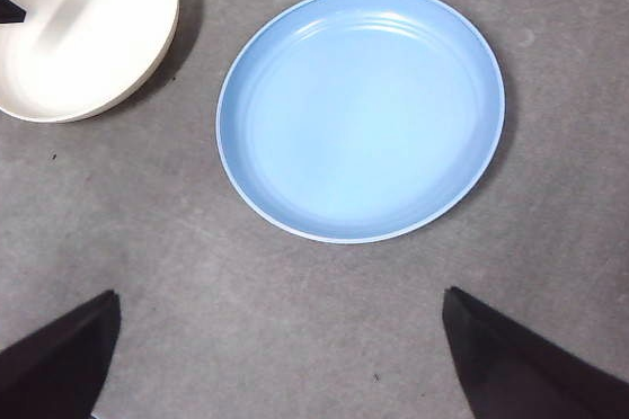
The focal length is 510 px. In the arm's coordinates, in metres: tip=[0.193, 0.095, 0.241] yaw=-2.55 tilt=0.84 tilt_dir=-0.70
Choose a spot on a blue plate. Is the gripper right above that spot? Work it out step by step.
Blue plate: pixel (363, 113)
Where the gripper would land: (384, 373)
Offset right in the picture: about 0.000 m
Offset up in the picture: about 0.179 m
Picture right, in the arm's axes = (cos(yaw), sin(yaw)) = (cos(-2.55), sin(-2.55)) = (-0.830, -0.558)
Picture up, in the arm's axes = (-sin(yaw), cos(yaw)) = (0.558, -0.830)
Move = offset right * picture right + offset up * picture up = 0.000 * (-0.830, -0.558) + 0.179 * (0.558, -0.830) = (0.100, -0.149) m
Target = tip + move = (0.193, 0.095) + (0.100, -0.149) = (0.293, -0.054) m
Distance to move = sqrt(0.100^2 + (-0.149)^2) = 0.179 m
Lined up (within 0.02 m)? 0.179 >= 0.02, so no
